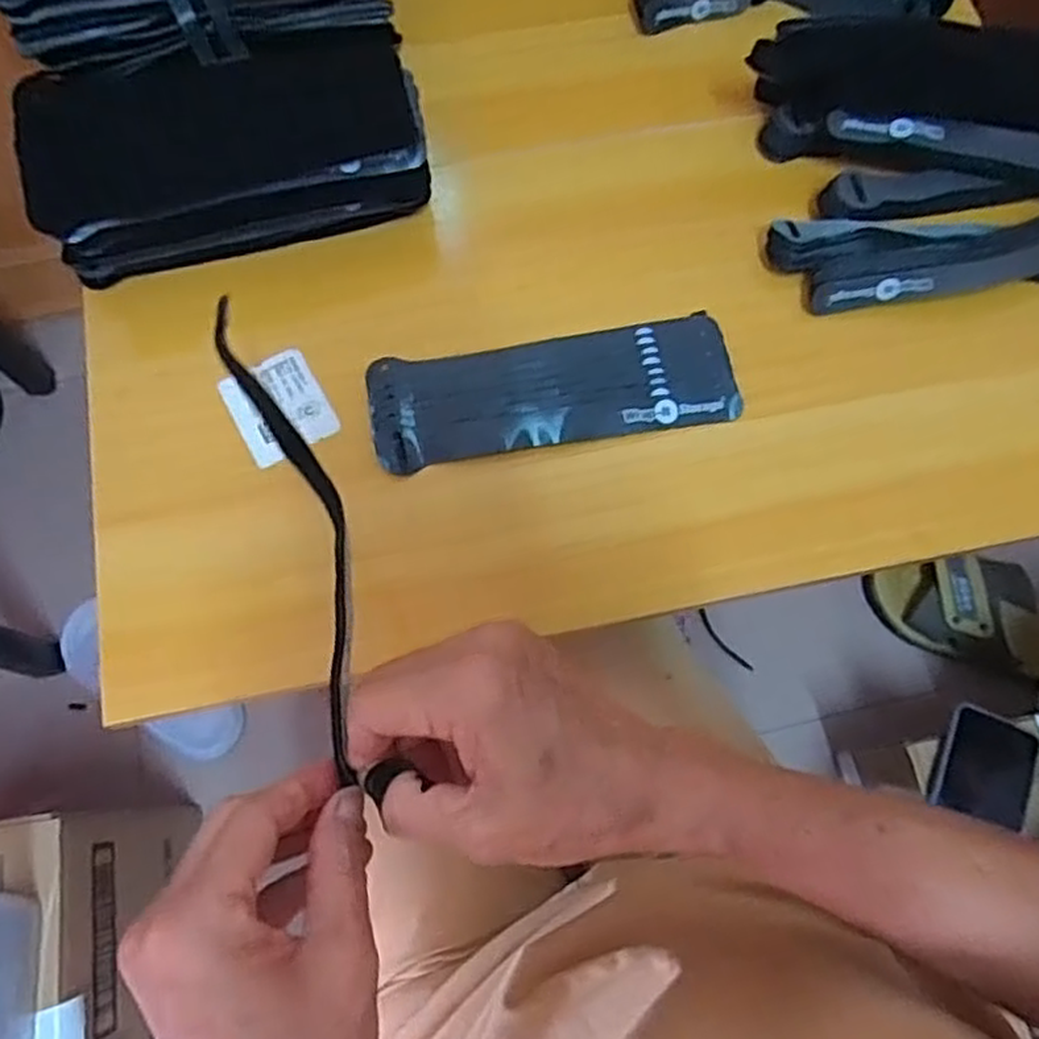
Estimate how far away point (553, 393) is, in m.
0.438
